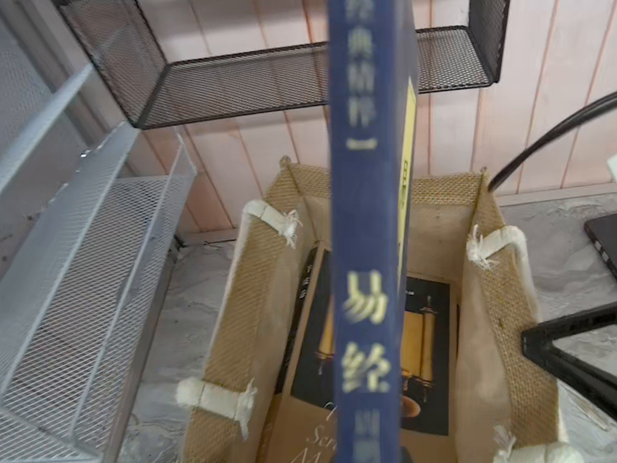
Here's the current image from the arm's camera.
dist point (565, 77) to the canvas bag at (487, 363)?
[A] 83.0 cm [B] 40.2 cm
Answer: B
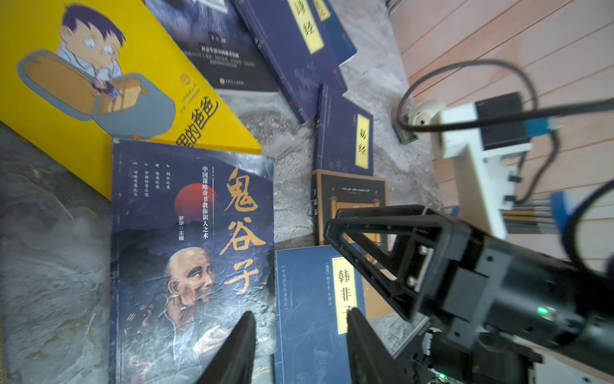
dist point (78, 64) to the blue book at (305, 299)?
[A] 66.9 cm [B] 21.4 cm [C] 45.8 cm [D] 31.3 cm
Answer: D
